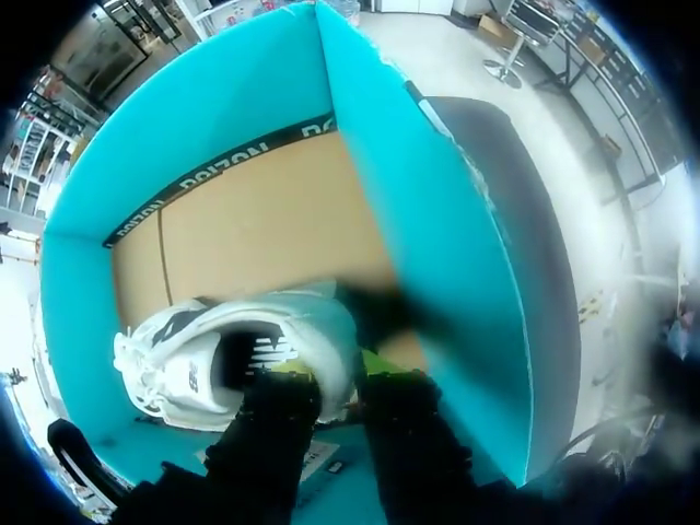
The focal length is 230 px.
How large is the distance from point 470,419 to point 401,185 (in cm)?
13.7

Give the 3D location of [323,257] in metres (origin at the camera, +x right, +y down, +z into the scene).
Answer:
(-0.018, -0.007, 0.203)

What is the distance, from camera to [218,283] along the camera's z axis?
8.37 inches

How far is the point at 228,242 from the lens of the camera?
8.49 inches

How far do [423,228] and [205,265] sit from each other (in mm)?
219

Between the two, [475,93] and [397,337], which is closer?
[397,337]

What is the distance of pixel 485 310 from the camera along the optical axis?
66 mm

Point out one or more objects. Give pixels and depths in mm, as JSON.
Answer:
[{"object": "shoe", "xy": [187, 350], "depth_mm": 107}, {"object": "shoebox", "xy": [427, 219], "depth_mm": 92}]

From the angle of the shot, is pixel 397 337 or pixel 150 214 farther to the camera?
pixel 150 214

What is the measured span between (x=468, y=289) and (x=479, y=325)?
1.4cm

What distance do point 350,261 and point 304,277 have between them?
43 mm

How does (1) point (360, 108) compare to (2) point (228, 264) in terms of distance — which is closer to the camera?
(1) point (360, 108)

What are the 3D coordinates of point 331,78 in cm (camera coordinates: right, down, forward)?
(-0.9, -14.8, 13.8)

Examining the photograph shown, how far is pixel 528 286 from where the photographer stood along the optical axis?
187 mm

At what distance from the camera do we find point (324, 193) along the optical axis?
0.21 metres

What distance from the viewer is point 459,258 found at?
7.5 cm

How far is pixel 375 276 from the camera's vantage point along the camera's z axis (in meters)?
0.20

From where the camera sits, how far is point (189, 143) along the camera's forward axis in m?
0.16
